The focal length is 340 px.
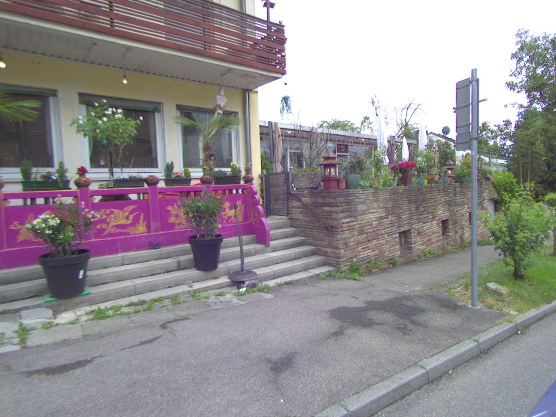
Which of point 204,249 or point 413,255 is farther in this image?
point 413,255

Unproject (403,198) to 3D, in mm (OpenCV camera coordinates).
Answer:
(3264, -258, 8774)

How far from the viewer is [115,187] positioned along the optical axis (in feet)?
18.4

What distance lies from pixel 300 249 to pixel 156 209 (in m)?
2.80

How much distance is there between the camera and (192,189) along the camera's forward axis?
6.38 meters

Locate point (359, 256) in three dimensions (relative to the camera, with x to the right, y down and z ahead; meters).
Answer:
(1.71, 0.96, 7.17)

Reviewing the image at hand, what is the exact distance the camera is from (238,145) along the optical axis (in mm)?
8936

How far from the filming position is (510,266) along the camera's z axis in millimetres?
6990

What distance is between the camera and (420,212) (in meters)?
9.48

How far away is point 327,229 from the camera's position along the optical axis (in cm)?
702

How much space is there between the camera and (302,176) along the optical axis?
745 cm

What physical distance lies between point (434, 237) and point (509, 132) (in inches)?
140

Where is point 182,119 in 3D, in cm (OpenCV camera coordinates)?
(-181, -165, 670)

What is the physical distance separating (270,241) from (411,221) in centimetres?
423

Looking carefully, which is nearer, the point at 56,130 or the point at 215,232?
the point at 215,232

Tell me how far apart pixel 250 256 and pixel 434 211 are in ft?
21.4

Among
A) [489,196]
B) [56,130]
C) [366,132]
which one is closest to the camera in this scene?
[56,130]

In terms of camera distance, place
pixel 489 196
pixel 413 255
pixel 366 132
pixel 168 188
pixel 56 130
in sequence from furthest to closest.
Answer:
pixel 366 132 → pixel 489 196 → pixel 413 255 → pixel 56 130 → pixel 168 188

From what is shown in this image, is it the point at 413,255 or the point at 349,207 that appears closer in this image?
the point at 349,207

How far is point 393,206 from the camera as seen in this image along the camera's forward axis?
8298 millimetres

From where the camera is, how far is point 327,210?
701 cm

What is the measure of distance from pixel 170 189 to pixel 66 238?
204 centimetres

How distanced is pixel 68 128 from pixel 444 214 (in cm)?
1032
